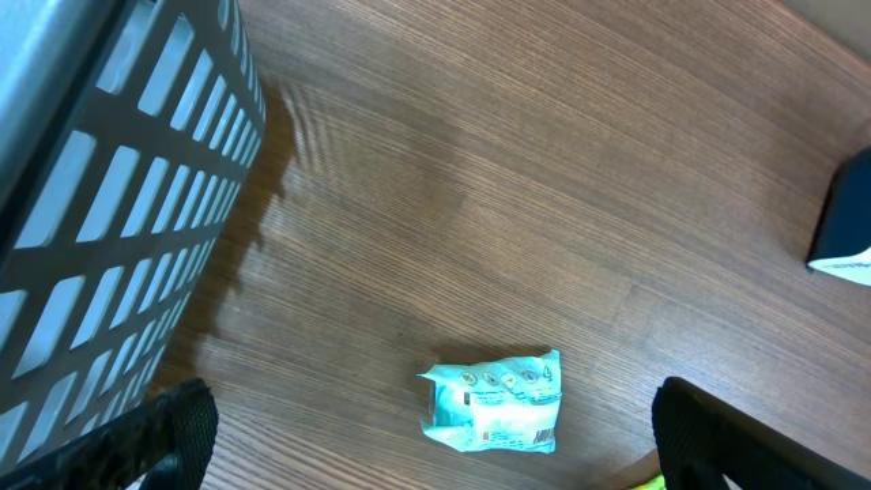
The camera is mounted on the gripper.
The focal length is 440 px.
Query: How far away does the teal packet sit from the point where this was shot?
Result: 12.2in.
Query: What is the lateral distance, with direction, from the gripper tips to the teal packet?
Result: 1.6in to the right.
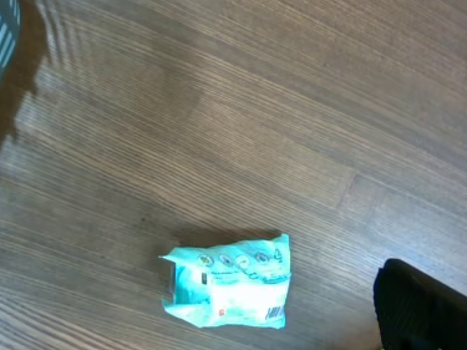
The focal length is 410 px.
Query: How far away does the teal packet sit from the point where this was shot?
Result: 12.3in.
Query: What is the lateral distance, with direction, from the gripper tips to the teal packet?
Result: 1.6in to the right.
